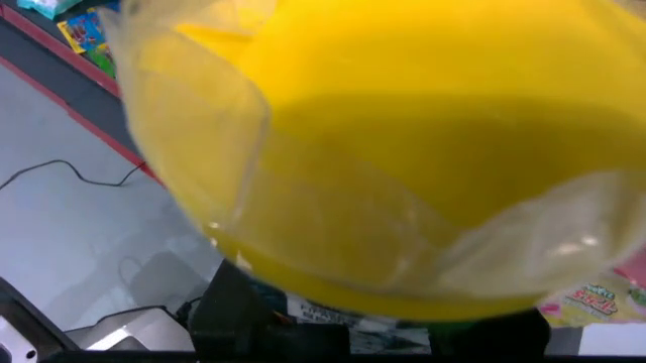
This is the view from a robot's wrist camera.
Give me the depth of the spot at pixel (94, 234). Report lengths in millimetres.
Approximately 1213 millimetres.
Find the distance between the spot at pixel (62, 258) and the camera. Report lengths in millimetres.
Approximately 1171 millimetres.
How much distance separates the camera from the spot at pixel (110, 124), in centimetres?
Approximately 126.1 centimetres.
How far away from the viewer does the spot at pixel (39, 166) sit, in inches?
Approximately 51.2 inches.
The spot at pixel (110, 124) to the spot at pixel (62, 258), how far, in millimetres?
Approximately 509 millimetres.
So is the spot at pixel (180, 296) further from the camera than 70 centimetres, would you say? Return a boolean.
True
